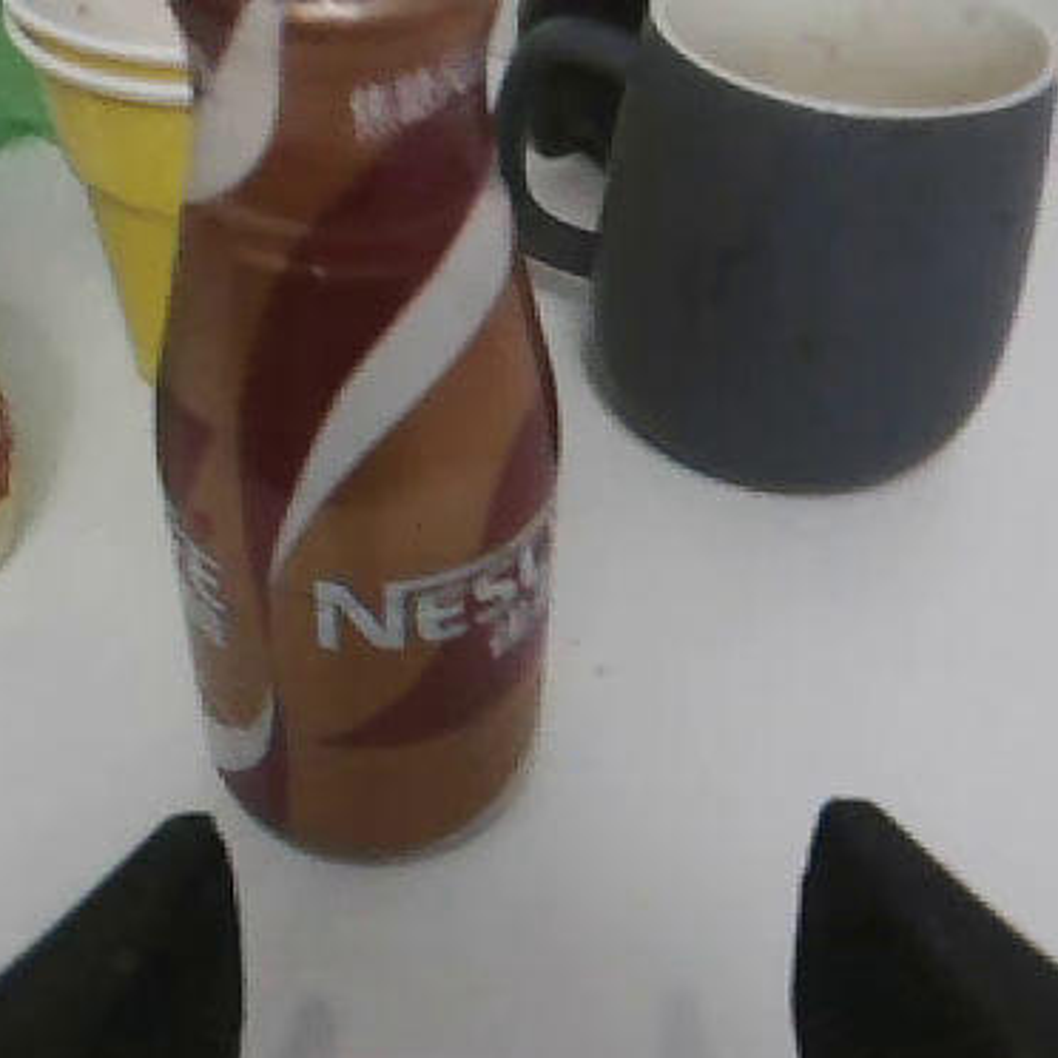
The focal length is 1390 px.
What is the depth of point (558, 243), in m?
0.328
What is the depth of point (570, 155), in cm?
39.3
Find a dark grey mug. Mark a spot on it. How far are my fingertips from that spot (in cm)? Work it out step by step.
Where the fingertips would meet: at (527, 923), depth ≈ 12.1 cm
Dark grey mug: at (820, 243), depth ≈ 25.2 cm
Forward = object depth - fingertip depth = 25.2 - 12.1 = 13.1 cm
Right of the fingertips ≈ 5.1 cm
Down from the fingertips ≈ -9.5 cm
Distance = √(forward² + right² + down²) = √(13.1² + 5.1² + (-9.5)²) = 17.0 cm
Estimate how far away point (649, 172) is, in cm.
26.8
